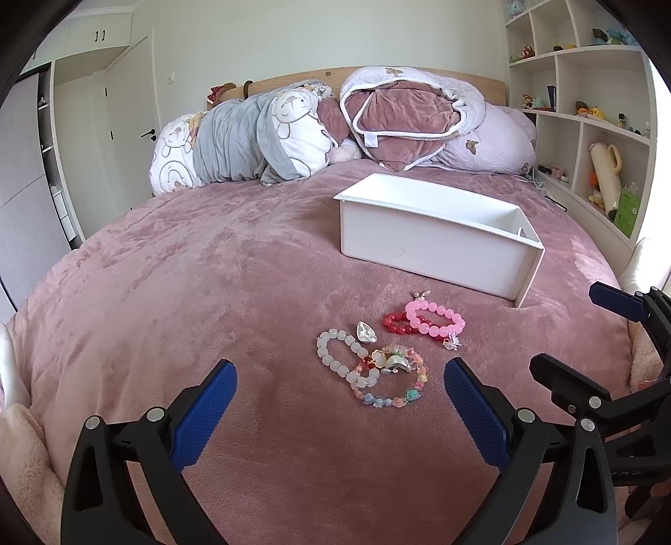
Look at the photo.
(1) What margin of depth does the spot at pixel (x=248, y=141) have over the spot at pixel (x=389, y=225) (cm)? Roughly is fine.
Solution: 50 cm
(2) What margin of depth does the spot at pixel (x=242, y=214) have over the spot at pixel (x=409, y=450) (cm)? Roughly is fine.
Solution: 38 cm
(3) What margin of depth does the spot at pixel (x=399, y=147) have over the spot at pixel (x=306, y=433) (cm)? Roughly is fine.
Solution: 67 cm
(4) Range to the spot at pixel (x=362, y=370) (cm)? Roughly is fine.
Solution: 24 cm
